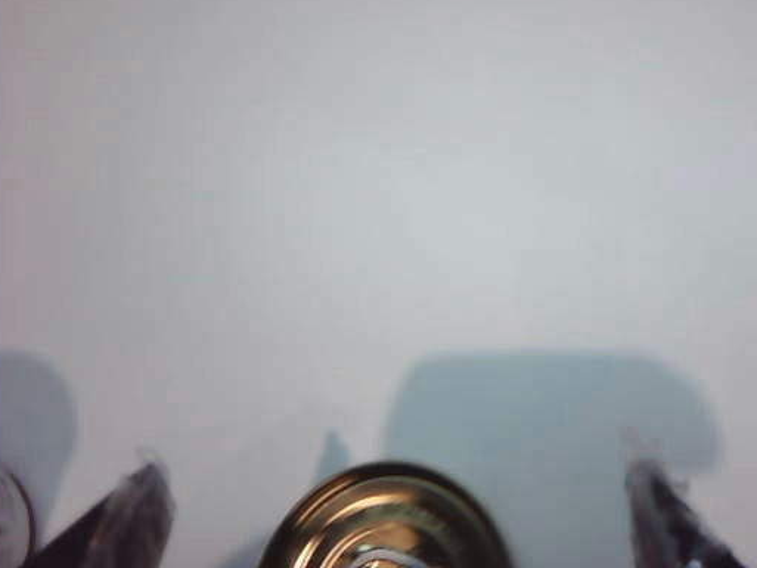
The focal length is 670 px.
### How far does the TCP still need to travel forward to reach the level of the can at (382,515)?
About 26 mm

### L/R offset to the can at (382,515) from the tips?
Left: 8 mm

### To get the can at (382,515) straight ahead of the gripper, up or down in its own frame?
Down

